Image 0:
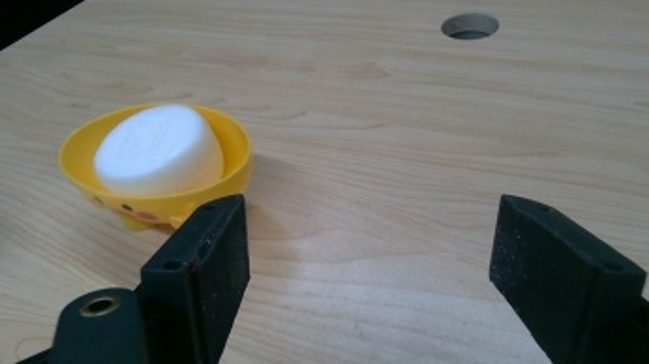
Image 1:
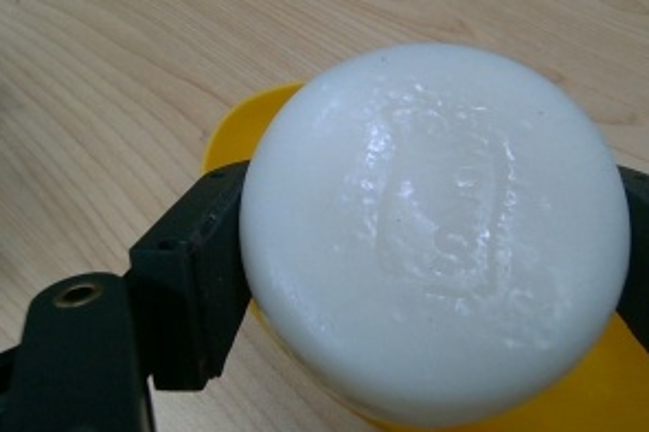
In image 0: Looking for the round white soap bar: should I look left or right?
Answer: left
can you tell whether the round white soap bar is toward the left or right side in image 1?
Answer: right
